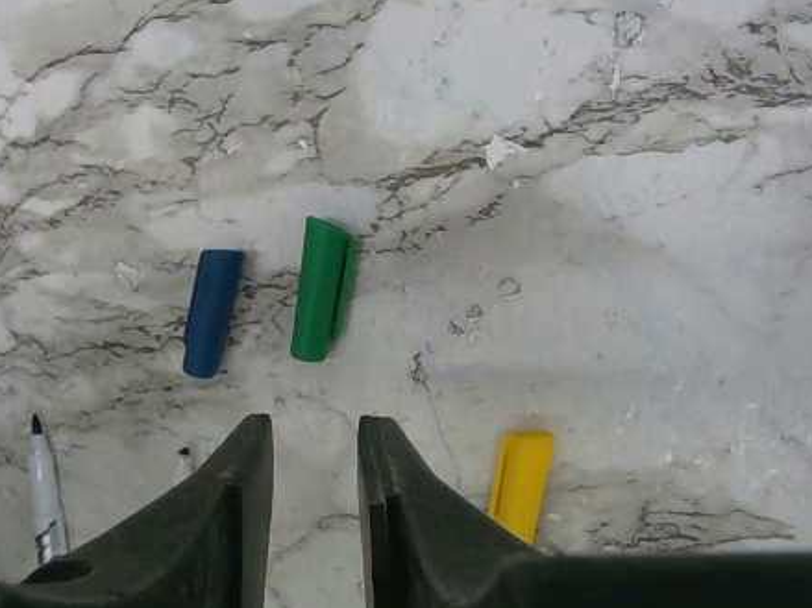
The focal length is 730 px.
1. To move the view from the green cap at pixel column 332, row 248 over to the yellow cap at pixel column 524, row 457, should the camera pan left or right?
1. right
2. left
1
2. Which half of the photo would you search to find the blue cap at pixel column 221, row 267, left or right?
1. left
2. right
1
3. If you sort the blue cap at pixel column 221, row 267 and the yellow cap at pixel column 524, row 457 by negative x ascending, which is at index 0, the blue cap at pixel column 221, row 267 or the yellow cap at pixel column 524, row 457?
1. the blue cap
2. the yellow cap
2
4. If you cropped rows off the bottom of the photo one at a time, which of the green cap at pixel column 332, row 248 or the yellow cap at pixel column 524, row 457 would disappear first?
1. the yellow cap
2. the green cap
1
